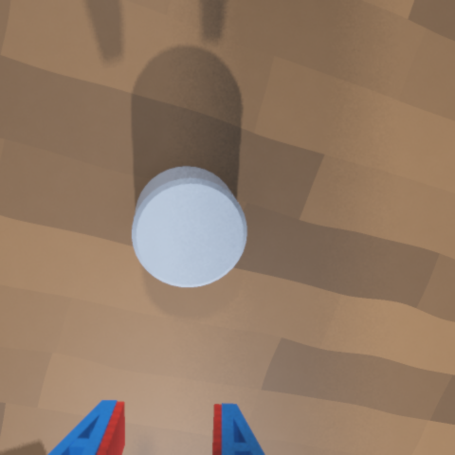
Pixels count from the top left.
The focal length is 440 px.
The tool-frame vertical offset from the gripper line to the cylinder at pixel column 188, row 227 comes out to 0.04 m up.
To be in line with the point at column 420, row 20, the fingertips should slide 0.07 m right.
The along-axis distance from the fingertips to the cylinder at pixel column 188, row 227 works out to 0.03 m.
